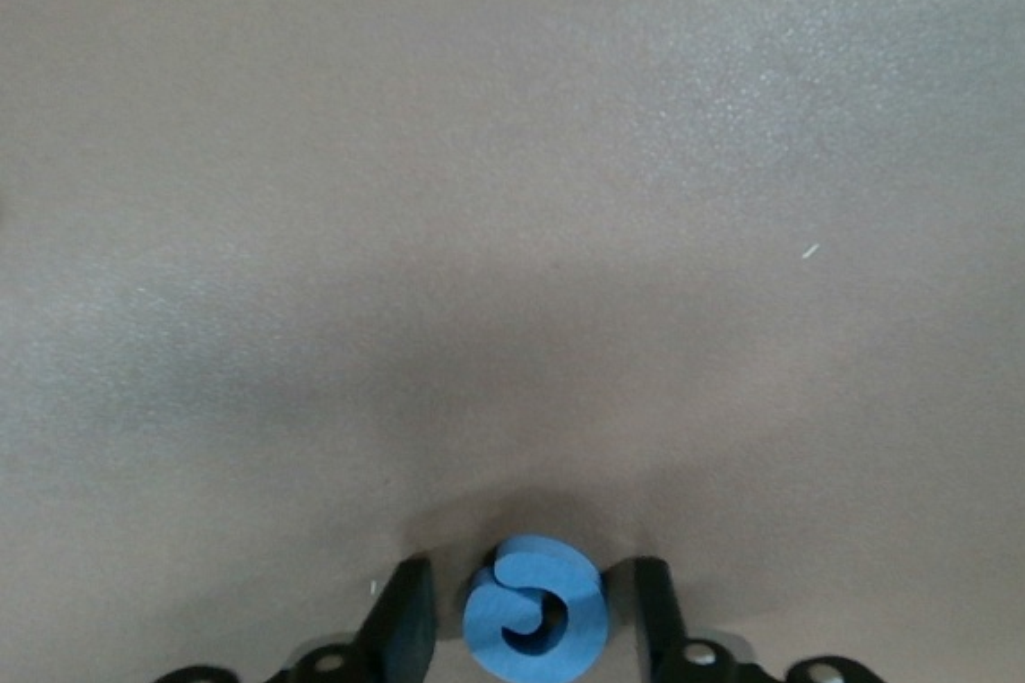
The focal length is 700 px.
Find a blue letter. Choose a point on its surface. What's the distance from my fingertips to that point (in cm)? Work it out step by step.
Where the fingertips would meet: at (532, 594), depth: about 16.4 cm
Blue letter: at (534, 612), depth: about 14.6 cm
Ahead = object depth - fingertip depth = 14.6 - 16.4 = -1.8 cm
Right of the fingertips: about 0.2 cm
Down from the fingertips: about -0.3 cm
Total distance = sqrt(ahead^2 + right^2 + down^2) = sqrt((-1.8)^2 + 0.2^2 + (-0.3)^2) = 1.8 cm
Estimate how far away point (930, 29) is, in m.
0.14
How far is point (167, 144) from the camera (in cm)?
13.8
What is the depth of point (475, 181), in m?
0.14
